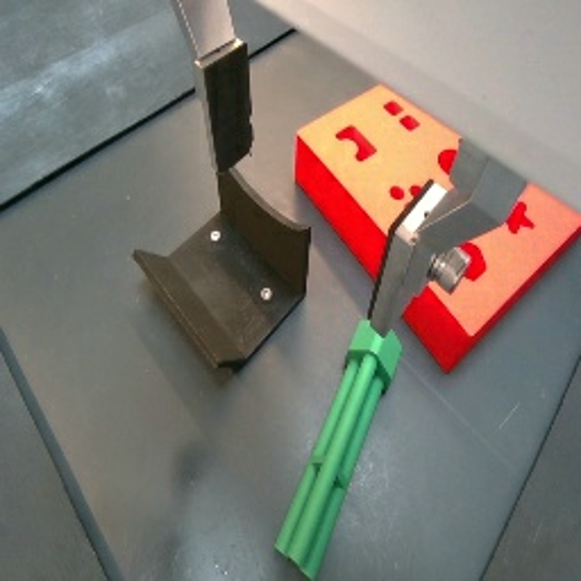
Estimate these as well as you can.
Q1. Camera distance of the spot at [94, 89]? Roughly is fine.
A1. Approx. 42cm

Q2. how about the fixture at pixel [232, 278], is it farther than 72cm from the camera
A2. No

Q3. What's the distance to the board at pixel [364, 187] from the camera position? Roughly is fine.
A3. Approx. 34cm

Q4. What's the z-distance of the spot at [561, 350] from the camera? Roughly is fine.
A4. Approx. 32cm

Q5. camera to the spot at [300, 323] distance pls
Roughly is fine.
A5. Approx. 33cm

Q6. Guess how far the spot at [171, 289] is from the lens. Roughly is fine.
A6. Approx. 31cm

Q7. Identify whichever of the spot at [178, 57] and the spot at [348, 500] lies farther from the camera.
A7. The spot at [178, 57]

